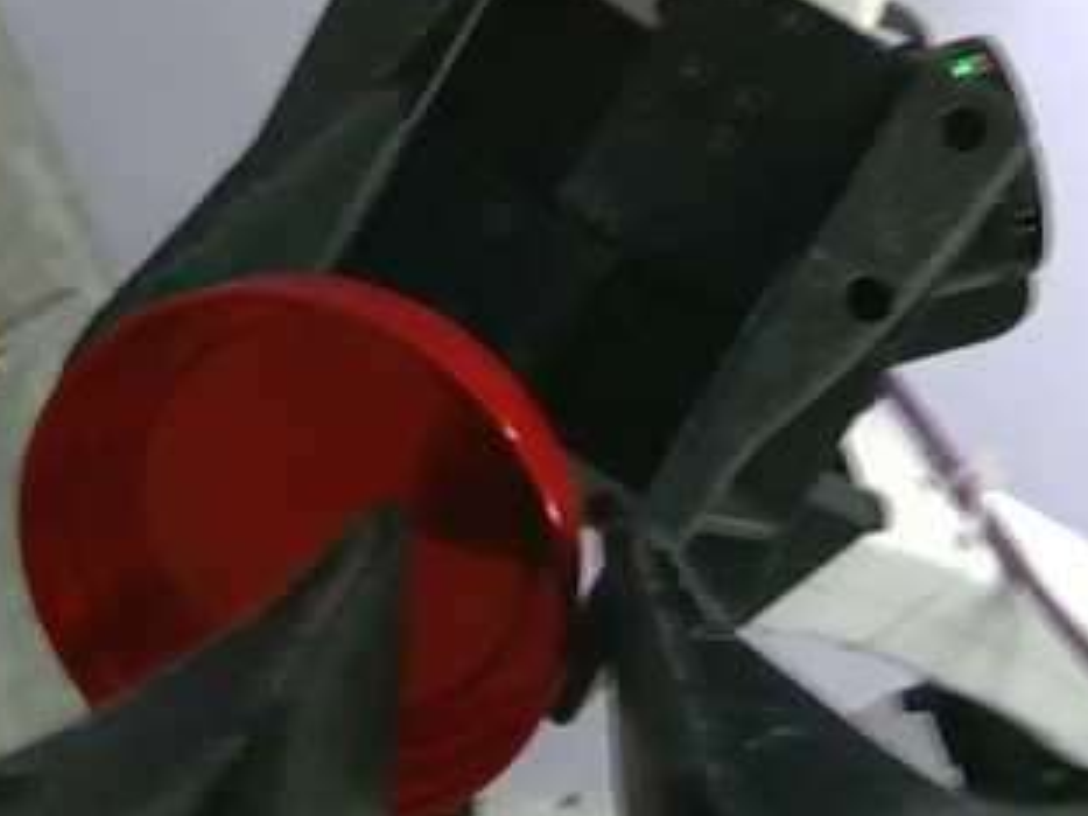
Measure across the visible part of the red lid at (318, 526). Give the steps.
Real size ≈ 6.2 cm
Edges: (40, 415), (565, 626)
Size in the image = √((565 − 40)² + (626 − 415)²) = 566 px
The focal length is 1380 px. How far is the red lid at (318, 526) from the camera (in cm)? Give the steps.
Distance from the camera = focal length × real size / size in the image = 1380 × 6.2 / 566 = 15.1 cm
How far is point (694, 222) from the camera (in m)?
0.224
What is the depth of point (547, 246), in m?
0.227
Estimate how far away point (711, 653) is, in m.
0.103
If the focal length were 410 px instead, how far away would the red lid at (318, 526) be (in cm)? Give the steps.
Distance from the camera = focal length × real size / size in the image = 410 × 6.2 / 566 = 4.5 cm
